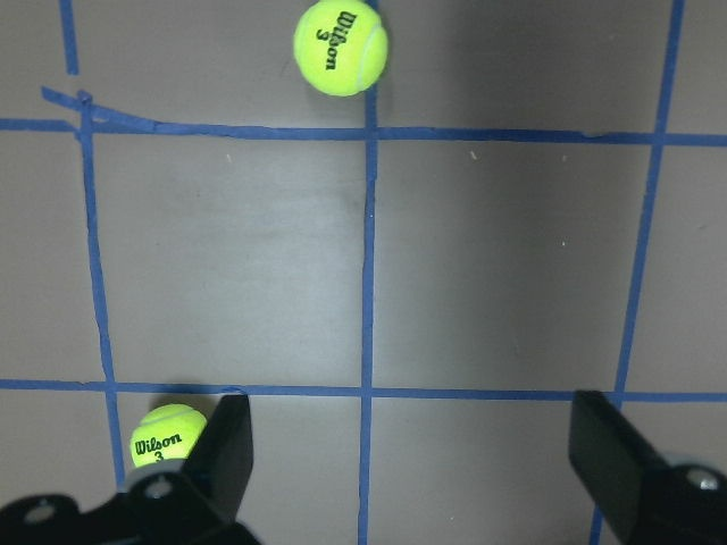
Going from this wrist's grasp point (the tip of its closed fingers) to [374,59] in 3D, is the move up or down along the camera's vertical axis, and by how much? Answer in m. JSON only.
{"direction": "up", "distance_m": 0.188}

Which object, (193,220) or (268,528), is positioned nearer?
(193,220)

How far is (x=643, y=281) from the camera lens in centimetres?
47.4

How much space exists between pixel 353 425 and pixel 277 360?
0.319 feet

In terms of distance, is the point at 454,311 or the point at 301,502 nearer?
the point at 454,311

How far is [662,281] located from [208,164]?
1.344 ft

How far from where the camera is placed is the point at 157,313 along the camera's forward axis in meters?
0.477

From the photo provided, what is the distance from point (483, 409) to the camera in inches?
19.93

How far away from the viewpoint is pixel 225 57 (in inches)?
16.55

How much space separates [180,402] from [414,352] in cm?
22.5

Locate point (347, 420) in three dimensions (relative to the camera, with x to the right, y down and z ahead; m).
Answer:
(-0.025, 0.144, 0.508)

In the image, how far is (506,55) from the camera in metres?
0.423

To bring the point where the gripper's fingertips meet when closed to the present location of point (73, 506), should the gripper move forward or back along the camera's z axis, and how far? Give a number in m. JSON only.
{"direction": "back", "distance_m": 0.064}

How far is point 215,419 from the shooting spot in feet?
0.414

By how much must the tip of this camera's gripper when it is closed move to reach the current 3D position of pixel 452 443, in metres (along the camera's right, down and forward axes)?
(0.066, 0.129, 0.357)

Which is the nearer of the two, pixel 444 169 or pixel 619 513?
pixel 619 513

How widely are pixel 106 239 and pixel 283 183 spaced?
6.39 inches

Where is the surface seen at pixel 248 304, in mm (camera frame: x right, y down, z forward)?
(-112, 31, 475)

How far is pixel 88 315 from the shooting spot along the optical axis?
0.477 meters

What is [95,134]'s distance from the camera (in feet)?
1.428

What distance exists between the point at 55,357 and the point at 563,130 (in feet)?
1.621

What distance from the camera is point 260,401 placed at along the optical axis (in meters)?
0.502

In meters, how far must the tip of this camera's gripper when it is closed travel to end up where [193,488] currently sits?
0.075

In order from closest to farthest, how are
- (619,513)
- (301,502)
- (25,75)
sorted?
(619,513) < (25,75) < (301,502)

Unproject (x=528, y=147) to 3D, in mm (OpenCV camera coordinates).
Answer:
(130, -103, 442)

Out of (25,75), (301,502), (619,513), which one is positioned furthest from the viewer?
(301,502)

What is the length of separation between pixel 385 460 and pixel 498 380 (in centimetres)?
13.5
